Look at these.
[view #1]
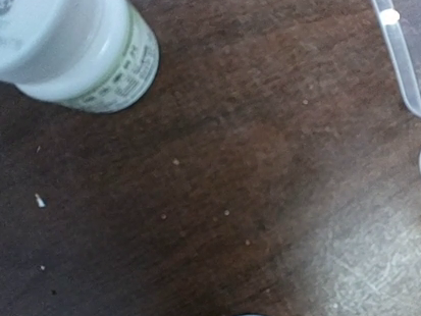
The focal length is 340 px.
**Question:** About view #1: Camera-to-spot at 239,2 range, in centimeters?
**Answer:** Roughly 9.2 centimeters.

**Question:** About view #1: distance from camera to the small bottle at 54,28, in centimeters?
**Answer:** It's roughly 4.6 centimeters from the lens.

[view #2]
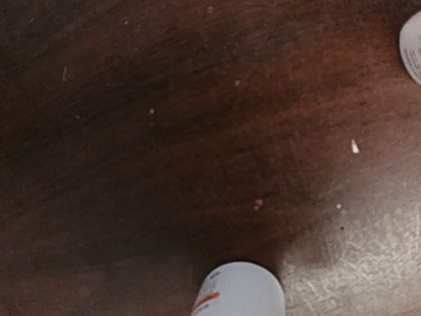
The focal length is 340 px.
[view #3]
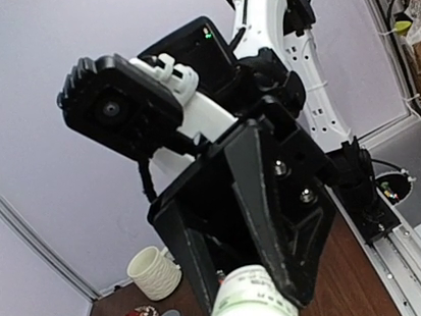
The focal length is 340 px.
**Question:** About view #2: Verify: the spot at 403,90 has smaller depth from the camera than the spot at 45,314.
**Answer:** Yes.

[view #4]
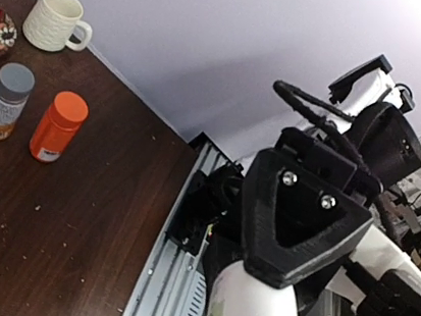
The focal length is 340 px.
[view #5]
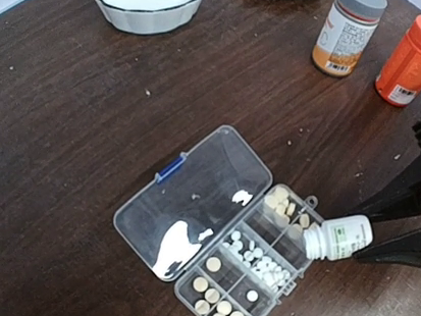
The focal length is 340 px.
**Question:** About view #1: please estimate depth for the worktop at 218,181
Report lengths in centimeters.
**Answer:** The depth is 9.3 centimeters.

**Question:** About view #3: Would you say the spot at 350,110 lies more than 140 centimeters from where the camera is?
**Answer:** No.

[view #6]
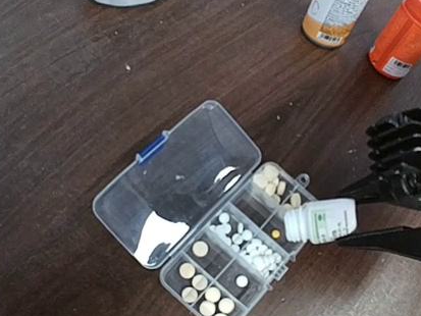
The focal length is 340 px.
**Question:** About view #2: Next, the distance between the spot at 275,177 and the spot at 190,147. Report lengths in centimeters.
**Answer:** My estimate is 3.1 centimeters.

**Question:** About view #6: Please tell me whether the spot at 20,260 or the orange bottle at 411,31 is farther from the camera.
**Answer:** The orange bottle at 411,31 is the more distant one.

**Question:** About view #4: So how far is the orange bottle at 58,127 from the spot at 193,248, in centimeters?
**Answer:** approx 31.7 centimeters

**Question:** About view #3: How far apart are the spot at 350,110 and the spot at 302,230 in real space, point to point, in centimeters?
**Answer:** Around 66.6 centimeters, point to point.

